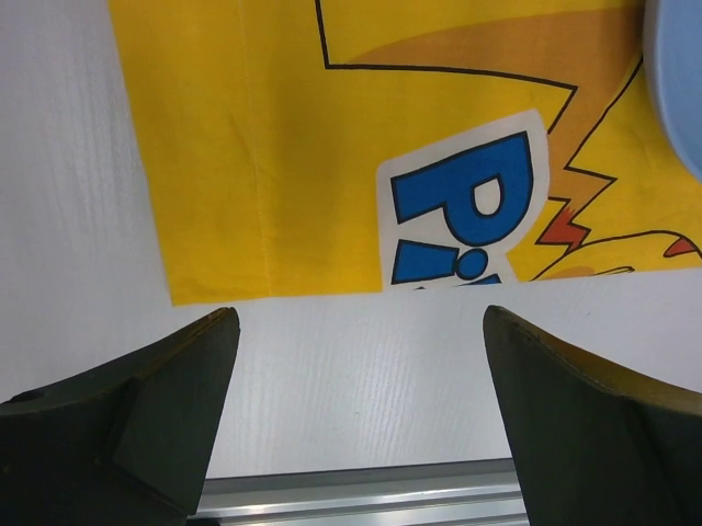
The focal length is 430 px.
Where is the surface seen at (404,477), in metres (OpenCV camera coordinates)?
(0.033, 0.151, 0.300)

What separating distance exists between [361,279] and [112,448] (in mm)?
144

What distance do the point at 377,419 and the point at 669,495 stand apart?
0.213m

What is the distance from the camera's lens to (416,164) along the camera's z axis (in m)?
0.186

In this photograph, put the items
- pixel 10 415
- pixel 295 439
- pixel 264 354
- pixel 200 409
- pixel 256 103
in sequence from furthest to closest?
1. pixel 295 439
2. pixel 264 354
3. pixel 256 103
4. pixel 200 409
5. pixel 10 415

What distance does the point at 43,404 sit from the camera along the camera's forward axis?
2.63 inches

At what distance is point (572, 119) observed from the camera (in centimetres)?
18.8

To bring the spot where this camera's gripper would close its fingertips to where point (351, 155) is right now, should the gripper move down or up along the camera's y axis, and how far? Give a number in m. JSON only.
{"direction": "up", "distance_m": 0.065}

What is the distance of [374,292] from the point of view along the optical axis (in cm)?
21.5

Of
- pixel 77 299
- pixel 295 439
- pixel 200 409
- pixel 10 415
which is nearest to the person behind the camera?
pixel 10 415

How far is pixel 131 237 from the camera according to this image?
18.0cm

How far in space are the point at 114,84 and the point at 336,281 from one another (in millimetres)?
120

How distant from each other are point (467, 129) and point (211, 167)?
10.8 cm

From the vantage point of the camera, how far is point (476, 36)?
0.164 meters

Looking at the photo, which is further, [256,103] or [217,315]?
[256,103]

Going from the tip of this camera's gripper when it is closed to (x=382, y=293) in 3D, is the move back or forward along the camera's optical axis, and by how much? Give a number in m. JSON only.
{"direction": "forward", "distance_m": 0.067}

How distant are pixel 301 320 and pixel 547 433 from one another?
0.456 feet

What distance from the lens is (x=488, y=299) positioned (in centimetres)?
23.1

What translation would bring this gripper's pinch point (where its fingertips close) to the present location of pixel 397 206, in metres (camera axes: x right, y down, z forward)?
(0.018, -0.045, 0.045)

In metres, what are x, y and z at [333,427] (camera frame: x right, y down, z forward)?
(-0.014, 0.100, 0.261)

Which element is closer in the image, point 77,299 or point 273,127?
point 273,127

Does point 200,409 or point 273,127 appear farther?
point 273,127

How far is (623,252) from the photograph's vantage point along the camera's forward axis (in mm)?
230

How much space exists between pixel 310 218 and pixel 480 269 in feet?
0.302

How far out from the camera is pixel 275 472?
272 millimetres

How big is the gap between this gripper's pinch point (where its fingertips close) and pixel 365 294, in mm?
66

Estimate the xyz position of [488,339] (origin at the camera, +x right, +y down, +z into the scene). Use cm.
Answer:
(4.5, 2.6, 14.6)
